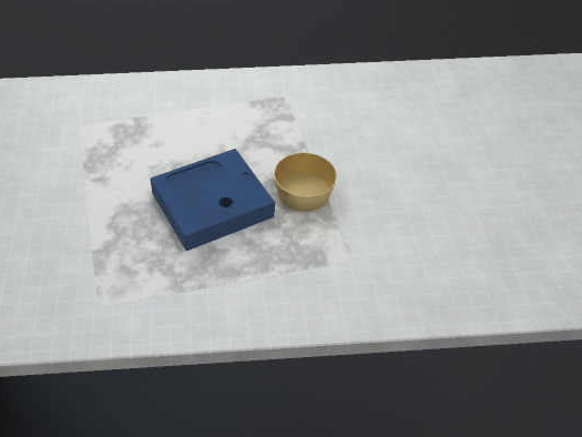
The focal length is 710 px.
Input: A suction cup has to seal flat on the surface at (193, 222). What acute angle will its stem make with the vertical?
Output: 0 degrees.
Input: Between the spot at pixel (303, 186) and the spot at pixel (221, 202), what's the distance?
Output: 13.9 cm.
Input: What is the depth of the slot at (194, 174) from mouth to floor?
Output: 0.4 cm.
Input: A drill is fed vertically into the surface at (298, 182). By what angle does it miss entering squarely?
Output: 0 degrees.
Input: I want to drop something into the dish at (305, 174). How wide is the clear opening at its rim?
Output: 9.2 cm.
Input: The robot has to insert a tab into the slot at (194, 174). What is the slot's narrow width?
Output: 3.4 cm.
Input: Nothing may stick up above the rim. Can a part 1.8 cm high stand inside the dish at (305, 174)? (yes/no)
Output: Yes.
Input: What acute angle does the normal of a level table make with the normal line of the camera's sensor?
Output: 42 degrees.
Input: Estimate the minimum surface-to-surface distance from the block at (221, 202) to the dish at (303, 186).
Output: 1.8 cm.
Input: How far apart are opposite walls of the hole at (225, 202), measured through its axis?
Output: 2.0 cm.
